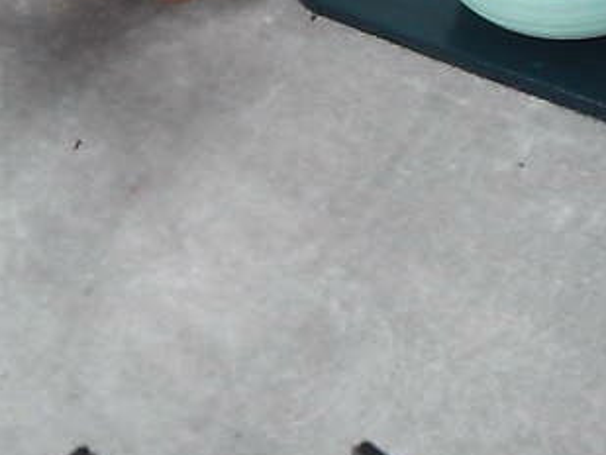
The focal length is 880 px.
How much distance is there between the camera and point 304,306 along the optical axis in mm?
335

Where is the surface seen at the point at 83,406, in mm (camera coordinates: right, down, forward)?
(-87, 72, 344)

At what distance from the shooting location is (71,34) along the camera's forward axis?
1.441 feet

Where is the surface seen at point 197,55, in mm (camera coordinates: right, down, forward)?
(-49, -79, 407)

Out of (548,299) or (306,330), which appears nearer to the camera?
(548,299)

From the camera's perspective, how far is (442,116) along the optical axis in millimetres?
355

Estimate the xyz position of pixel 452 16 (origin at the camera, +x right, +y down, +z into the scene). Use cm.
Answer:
(6.0, -8.6, 37.2)

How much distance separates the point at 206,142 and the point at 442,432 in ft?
0.529

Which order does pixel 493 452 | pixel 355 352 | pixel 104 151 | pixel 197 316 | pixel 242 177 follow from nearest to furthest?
pixel 493 452
pixel 355 352
pixel 197 316
pixel 242 177
pixel 104 151

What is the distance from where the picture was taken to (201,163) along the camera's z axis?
0.380 metres

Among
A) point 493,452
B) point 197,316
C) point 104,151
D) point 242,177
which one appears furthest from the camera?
point 104,151

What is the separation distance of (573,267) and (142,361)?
0.537ft

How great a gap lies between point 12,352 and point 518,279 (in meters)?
0.207

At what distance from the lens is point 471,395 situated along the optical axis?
0.303 metres

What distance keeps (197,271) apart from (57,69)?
145 millimetres

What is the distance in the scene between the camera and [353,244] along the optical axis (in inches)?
13.42

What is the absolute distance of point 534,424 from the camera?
294mm

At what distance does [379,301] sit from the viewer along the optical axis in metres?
0.327

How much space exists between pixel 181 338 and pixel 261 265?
4.3 cm

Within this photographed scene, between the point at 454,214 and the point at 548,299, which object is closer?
the point at 548,299

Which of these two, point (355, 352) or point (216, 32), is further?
point (216, 32)

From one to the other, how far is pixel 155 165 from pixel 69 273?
6.1cm

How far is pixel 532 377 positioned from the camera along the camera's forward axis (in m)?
0.300
